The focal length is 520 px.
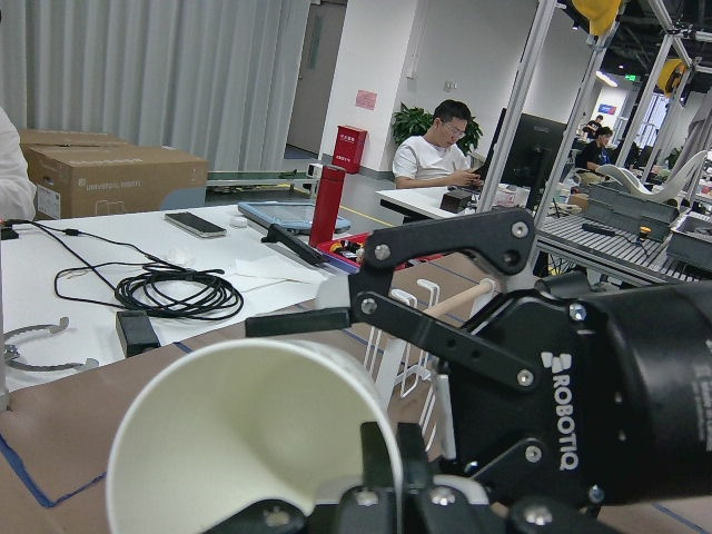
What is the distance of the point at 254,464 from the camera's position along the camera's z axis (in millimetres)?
194

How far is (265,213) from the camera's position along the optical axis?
58.71 inches

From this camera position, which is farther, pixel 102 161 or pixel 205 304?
pixel 102 161

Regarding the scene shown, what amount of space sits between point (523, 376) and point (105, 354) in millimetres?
740

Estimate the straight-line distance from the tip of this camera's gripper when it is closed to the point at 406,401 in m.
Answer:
0.538

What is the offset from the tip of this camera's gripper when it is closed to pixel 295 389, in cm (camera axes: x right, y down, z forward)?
(-3.7, -1.1, 3.8)

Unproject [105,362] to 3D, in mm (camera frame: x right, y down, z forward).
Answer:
(-368, 135, 749)

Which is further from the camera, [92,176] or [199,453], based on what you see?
[92,176]

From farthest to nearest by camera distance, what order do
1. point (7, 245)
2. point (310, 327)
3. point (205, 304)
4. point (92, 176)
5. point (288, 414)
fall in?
point (92, 176), point (7, 245), point (205, 304), point (288, 414), point (310, 327)

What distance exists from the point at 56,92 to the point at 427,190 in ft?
7.934

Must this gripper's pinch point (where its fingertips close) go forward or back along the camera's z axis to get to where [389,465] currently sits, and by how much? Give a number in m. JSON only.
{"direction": "back", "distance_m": 0.030}

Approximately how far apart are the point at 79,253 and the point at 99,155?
2.077 meters

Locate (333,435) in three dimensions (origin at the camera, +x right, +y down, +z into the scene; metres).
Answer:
(-0.010, 0.064, 0.199)

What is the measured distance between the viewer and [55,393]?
55.5 centimetres

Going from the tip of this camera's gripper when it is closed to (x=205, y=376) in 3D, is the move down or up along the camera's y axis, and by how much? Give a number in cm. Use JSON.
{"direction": "up", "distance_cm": 2.3}

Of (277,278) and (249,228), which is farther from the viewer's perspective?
(249,228)

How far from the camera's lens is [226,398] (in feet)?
0.599

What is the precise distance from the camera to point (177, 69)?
3.787 meters

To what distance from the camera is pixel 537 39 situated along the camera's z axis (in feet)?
3.994

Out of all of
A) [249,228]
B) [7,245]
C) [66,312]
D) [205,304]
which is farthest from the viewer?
[249,228]

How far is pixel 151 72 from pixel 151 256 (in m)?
3.039

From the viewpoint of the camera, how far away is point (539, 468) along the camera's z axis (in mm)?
173

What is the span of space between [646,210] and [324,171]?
5.278 feet

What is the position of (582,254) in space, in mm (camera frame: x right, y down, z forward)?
(766, -51, 1767)

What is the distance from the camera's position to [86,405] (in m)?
0.548

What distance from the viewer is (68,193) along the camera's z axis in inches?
102.31

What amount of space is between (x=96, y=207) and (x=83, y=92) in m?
1.086
